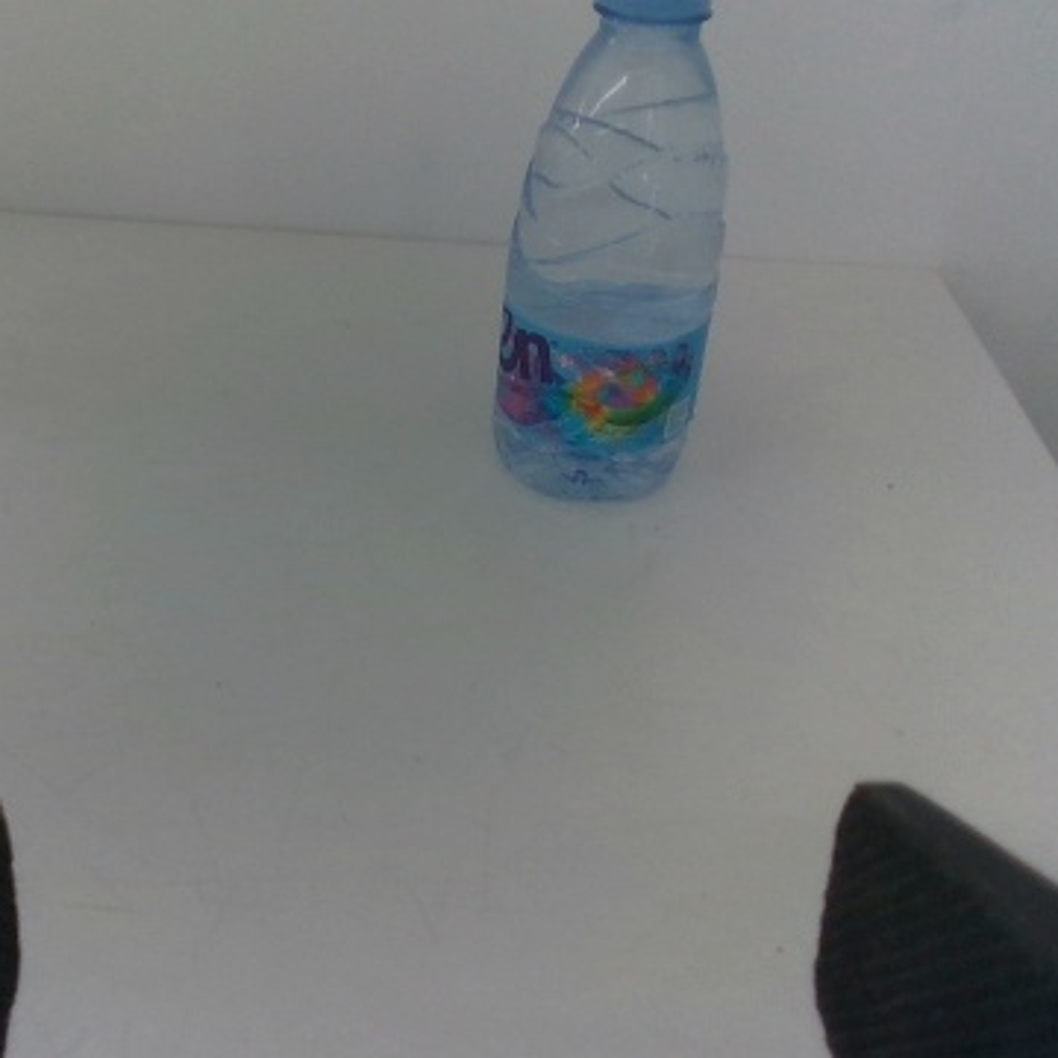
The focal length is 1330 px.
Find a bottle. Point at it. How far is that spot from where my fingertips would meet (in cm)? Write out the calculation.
Where the fingertips would meet: at (423, 880), depth ≈ 11.9 cm
Bottle: at (615, 251), depth ≈ 39.1 cm
Forward = object depth - fingertip depth = 39.1 - 11.9 = 27.2 cm
Right of the fingertips ≈ 7.2 cm
Down from the fingertips ≈ -11.2 cm
Total distance = √(forward² + right² + down²) = √(27.2² + 7.2² + (-11.2)²) = 30.3 cm
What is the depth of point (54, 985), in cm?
28.9
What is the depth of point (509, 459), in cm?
45.2
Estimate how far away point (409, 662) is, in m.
0.38
